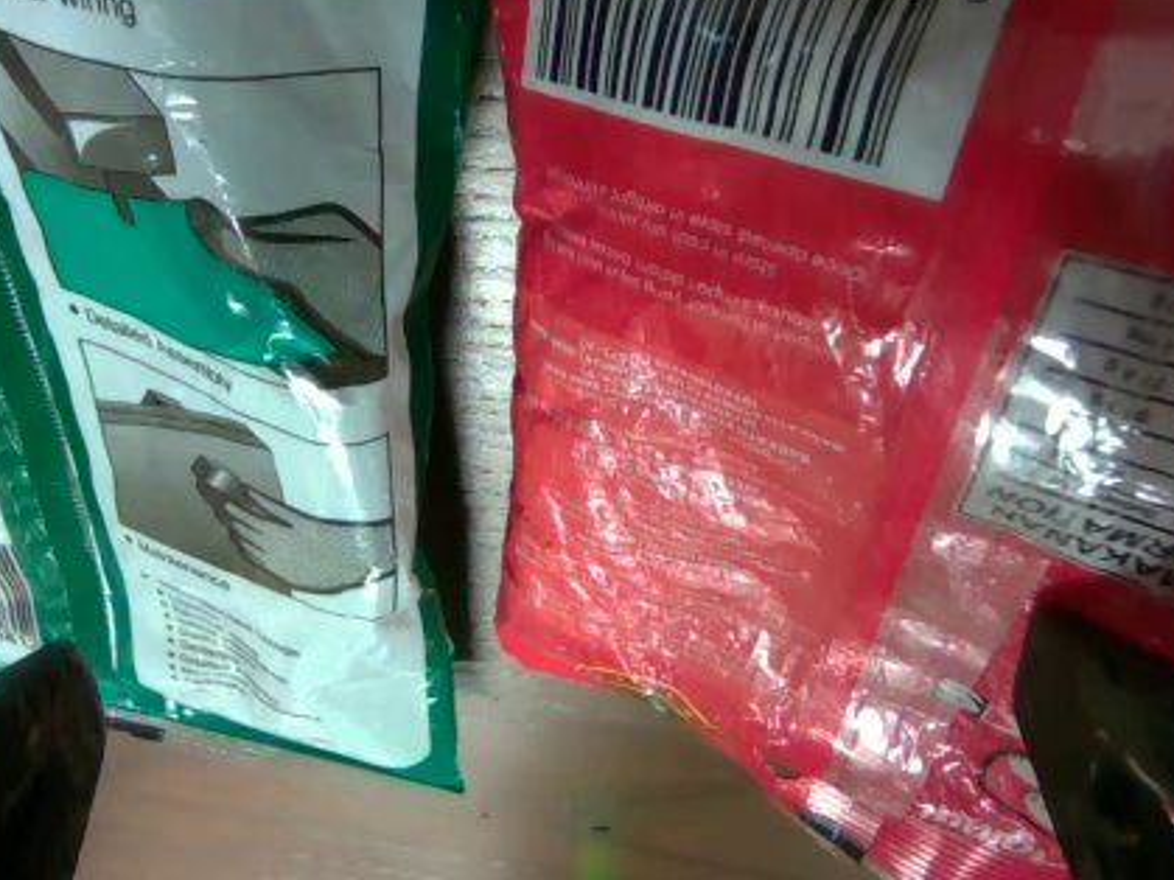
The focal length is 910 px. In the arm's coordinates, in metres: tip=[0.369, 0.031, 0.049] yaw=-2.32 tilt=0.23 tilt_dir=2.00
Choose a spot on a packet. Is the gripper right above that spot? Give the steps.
Packet: at (43, 239)
Spot straight below the gripper: (558, 486)
Error right in the image ≈ -0.065 m
Error up in the image ≈ 0.031 m
Image right, in the arm's axes = (cos(yaw), sin(yaw)) = (cos(-2.32), sin(-2.32)) = (-0.681, -0.732)
Image up, in the arm's axes = (-sin(yaw), cos(yaw)) = (0.732, -0.681)
Move = error right · image right + error up · image up = -0.065 · (-0.681, -0.732) + 0.031 · (0.732, -0.681) = (0.067, 0.026) m
Goal = tip + move = (0.369, 0.031) + (0.067, 0.026) = (0.436, 0.057) m
Distance to move = √(0.067² + 0.026²) = 0.072 m
Lined up (within 0.02 m)? 0.072 ≥ 0.02, so no
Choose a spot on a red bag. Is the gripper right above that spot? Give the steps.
Red bag: at (976, 138)
Spot straight below the gripper: (558, 486)
Error right in the image ≈ 0.035 m
Error up in the image ≈ 0.055 m
Image right, in the arm's axes = (cos(yaw), sin(yaw)) = (cos(-2.32), sin(-2.32)) = (-0.681, -0.732)
Image up, in the arm's axes = (-sin(yaw), cos(yaw)) = (0.732, -0.681)
Move = error right · image right + error up · image up = 0.035 · (-0.681, -0.732) + 0.055 · (0.732, -0.681) = (0.016, -0.063) m
Goal = tip + move = (0.369, 0.031) + (0.016, -0.063) = (0.385, -0.032) m
Distance to move = √(0.016² + (-0.063)²) = 0.065 m
Lined up (within 0.02 m)? 0.065 ≥ 0.02, so no
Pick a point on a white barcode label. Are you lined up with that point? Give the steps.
White barcode label: at (732, 23)
Spot straight below the gripper: (558, 486)
Error right in the image ≈ 0.015 m
Error up in the image ≈ 0.062 m
Image right, in the arm's axes = (cos(yaw), sin(yaw)) = (cos(-2.32), sin(-2.32)) = (-0.681, -0.732)
Image up, in the arm's axes = (-sin(yaw), cos(yaw)) = (0.732, -0.681)
Move = error right · image right + error up · image up = 0.015 · (-0.681, -0.732) + 0.062 · (0.732, -0.681) = (0.035, -0.053) m
Goal = tip + move = (0.369, 0.031) + (0.035, -0.053) = (0.404, -0.022) m
Distance to move = √(0.035² + (-0.053)²) = 0.064 m
Lined up (within 0.02 m)? 0.064 ≥ 0.02, so no
